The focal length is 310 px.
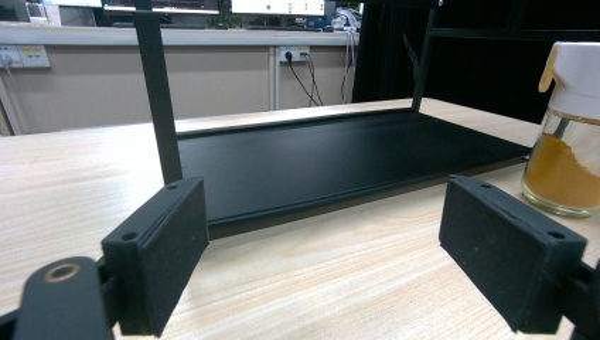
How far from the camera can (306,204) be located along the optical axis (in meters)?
0.20

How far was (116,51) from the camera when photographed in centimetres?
123.8

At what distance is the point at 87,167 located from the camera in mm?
293

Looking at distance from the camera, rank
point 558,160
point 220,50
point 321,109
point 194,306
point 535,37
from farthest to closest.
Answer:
point 220,50 → point 321,109 → point 535,37 → point 558,160 → point 194,306

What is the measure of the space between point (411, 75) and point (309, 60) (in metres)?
0.55

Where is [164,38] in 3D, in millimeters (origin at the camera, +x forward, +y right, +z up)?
(1276, -564, 551)

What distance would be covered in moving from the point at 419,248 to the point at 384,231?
0.078 ft

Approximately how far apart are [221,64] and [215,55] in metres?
0.05

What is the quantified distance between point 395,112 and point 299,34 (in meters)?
1.31

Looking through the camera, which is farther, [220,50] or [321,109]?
[220,50]

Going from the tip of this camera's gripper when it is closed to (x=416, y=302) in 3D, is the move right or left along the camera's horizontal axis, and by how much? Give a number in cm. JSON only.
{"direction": "right", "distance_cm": 4.8}

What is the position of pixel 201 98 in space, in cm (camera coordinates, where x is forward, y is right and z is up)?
(148.9, -47.7, 35.2)

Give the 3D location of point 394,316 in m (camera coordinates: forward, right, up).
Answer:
(0.143, 0.044, -0.068)

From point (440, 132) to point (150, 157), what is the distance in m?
0.33

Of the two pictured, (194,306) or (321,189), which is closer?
(194,306)

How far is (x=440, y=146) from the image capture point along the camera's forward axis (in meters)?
0.32

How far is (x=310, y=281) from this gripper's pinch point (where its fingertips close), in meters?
0.07

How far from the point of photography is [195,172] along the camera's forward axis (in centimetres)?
24.8

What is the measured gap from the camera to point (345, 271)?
0.547ft

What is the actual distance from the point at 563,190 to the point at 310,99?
5.438ft

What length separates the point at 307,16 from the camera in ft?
5.97

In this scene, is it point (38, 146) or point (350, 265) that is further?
point (38, 146)

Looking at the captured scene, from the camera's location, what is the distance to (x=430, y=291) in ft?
0.52

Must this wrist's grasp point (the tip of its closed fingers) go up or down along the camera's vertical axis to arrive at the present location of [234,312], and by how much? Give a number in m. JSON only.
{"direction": "down", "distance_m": 0.058}

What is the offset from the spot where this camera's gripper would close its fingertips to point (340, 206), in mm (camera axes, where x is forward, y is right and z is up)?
(105, 19, -17)

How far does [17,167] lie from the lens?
286 millimetres

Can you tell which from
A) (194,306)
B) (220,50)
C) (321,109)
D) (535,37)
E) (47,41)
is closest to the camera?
(194,306)
